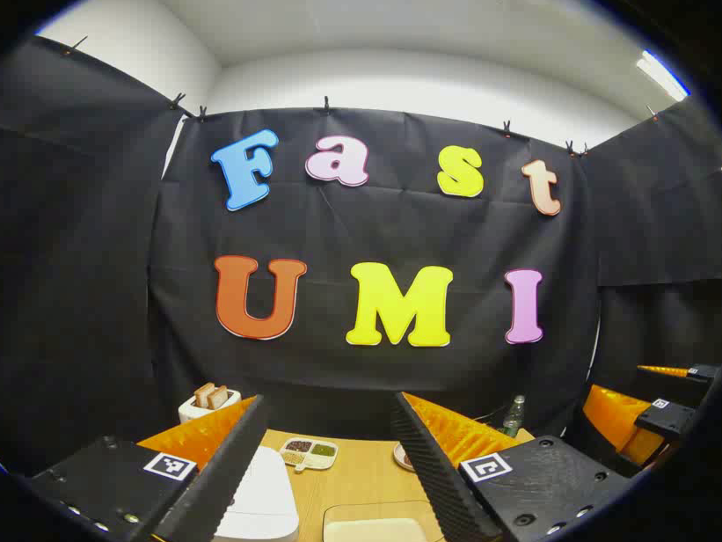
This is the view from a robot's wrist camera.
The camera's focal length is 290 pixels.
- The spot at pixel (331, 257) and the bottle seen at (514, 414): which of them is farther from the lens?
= spot at pixel (331, 257)
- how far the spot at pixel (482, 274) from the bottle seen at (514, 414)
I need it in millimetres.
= 526
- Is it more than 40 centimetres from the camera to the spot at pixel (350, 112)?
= yes
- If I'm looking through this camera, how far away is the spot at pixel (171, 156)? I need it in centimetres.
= 85.6
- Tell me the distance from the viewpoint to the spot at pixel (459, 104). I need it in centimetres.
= 101.6
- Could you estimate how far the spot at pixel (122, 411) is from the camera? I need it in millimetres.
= 557
